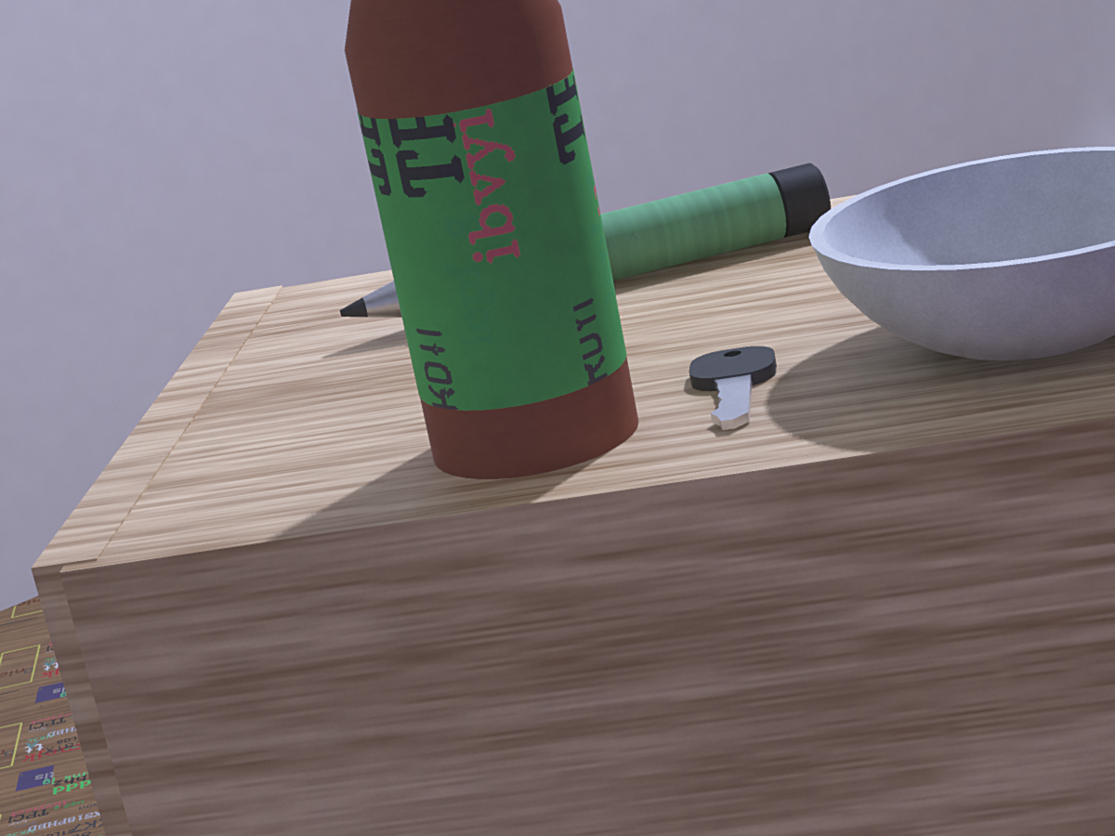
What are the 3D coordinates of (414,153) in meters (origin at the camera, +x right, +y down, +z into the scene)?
(-0.028, -0.051, 0.455)

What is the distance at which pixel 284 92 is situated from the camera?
408.3 cm

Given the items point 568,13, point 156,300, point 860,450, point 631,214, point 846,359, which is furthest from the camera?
point 568,13

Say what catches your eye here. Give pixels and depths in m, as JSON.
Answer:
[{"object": "bowl", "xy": [977, 231], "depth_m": 0.529}]

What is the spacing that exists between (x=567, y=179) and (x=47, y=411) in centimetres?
355.2

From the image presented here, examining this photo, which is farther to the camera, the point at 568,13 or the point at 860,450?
the point at 568,13

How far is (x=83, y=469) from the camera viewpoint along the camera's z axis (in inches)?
156.10

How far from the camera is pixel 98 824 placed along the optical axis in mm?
3094

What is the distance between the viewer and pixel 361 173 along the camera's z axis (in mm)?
4199

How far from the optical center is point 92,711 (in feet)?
1.592

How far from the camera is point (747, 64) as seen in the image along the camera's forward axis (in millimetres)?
4689

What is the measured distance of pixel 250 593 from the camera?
46.9 cm

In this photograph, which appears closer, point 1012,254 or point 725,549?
point 725,549

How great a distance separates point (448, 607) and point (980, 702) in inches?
4.21

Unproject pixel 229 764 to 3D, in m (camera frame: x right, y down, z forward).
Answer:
(-0.067, 0.071, 0.483)

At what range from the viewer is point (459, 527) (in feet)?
1.512

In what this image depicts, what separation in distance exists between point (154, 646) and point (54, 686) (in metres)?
3.183

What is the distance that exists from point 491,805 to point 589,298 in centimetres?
10.6
